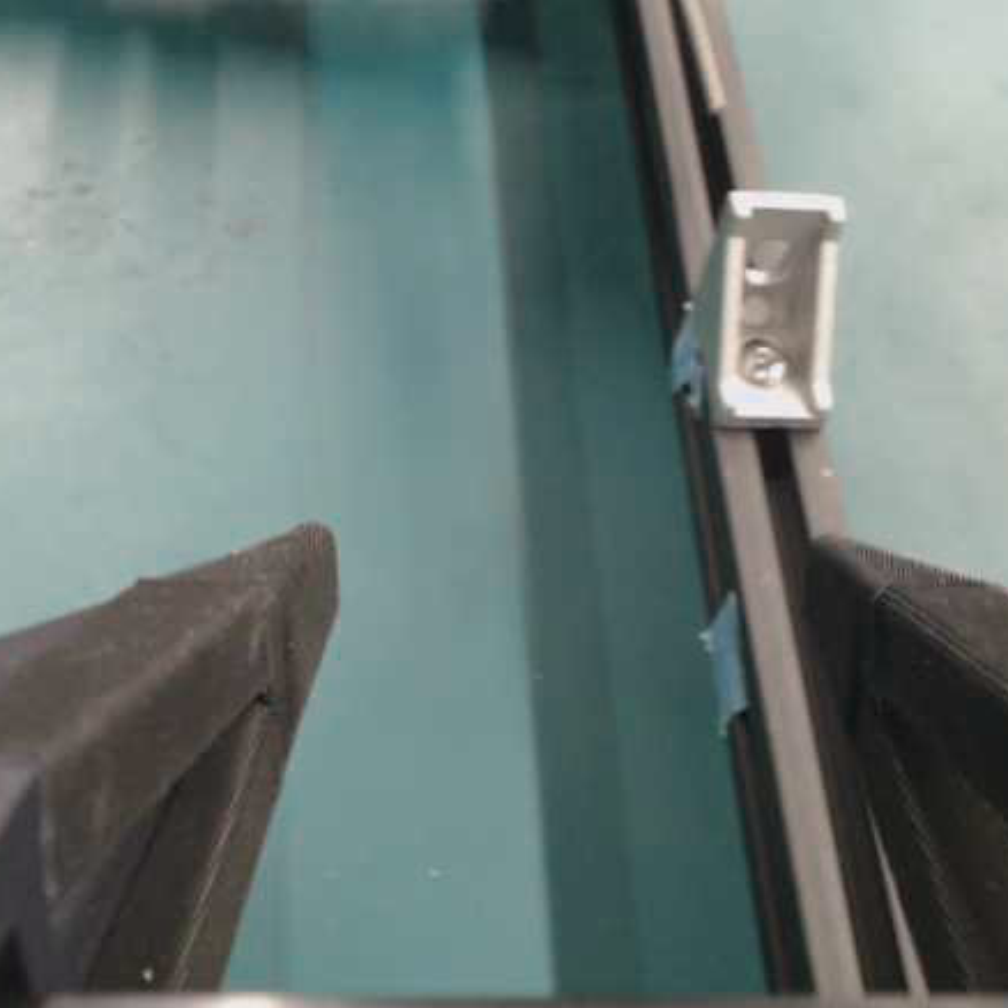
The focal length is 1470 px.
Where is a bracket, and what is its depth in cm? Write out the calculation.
Location: (774, 314)
Opposite edges: (748, 429), (766, 193)
Size in pixels = sqrt((766 - 748)^2 + (429 - 193)^2) = 237 px
Actual size: about 3.8 cm
Distance from the camera = focal length * actual size / size in pixels = 1470 * 3.8 / 237 = 23.6 cm
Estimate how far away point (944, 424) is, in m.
0.301
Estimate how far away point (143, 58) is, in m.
0.332
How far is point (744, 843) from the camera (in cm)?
21.9
